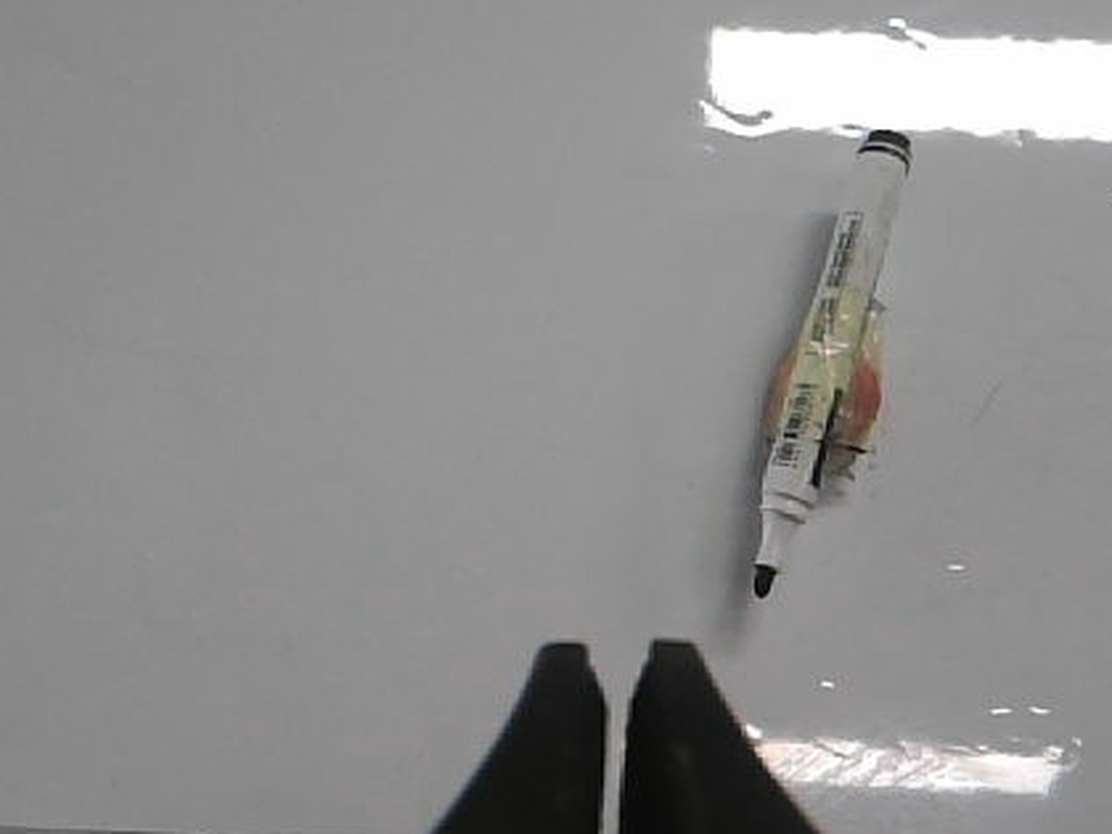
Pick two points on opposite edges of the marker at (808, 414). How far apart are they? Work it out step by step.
Actual span ≈ 13.5 cm
Opposite edges: (754, 590), (896, 132)
Apparent span = sqrt((896 - 754)^2 + (590 - 132)^2) = 480 px
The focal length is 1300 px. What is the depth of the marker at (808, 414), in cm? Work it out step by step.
Depth = focal length * actual span / apparent span = 1300 * 13.5 / 480 = 36.6 cm
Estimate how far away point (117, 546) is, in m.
0.343
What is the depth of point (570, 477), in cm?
35.7
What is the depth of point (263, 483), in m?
0.351
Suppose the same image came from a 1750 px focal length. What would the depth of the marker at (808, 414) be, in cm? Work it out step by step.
Depth = focal length * actual span / apparent span = 1750 * 13.5 / 480 = 49.2 cm
